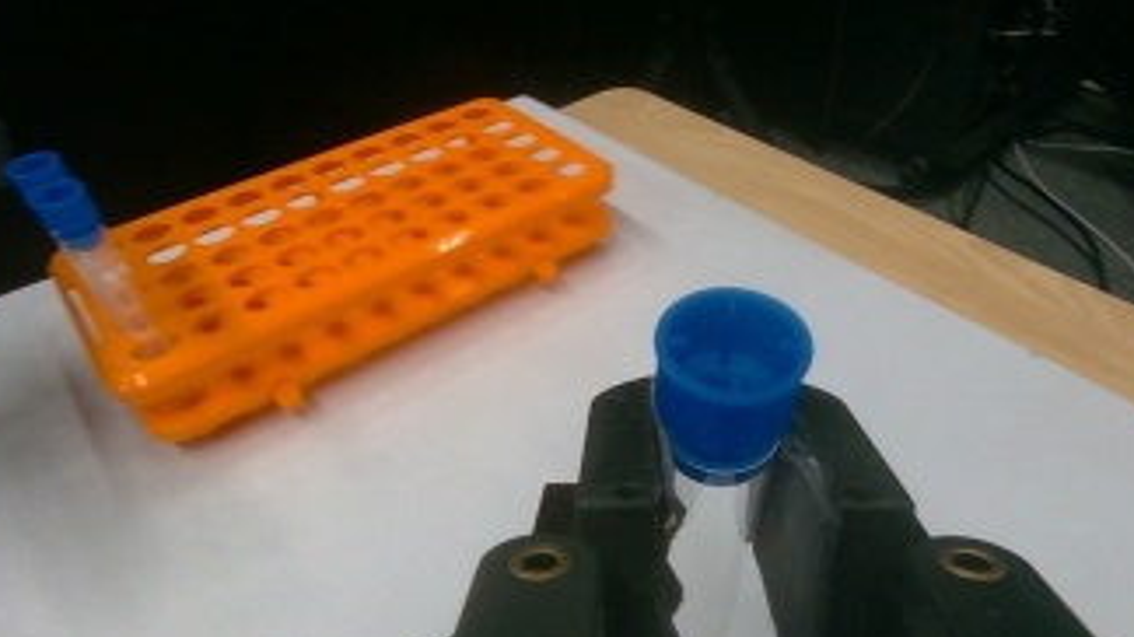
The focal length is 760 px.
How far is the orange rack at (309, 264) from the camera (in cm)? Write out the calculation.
Actual size ≈ 23.9 cm
Edges: (91, 359), (611, 172)
Size in the image = sqrt((611 - 91)^2 + (359 - 172)^2) = 553 px
Distance = focal length * actual size / size in the image = 760 * 23.9 / 553 = 32.8 cm
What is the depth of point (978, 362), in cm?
34.2
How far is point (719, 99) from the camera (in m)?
1.503
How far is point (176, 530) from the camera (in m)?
0.294
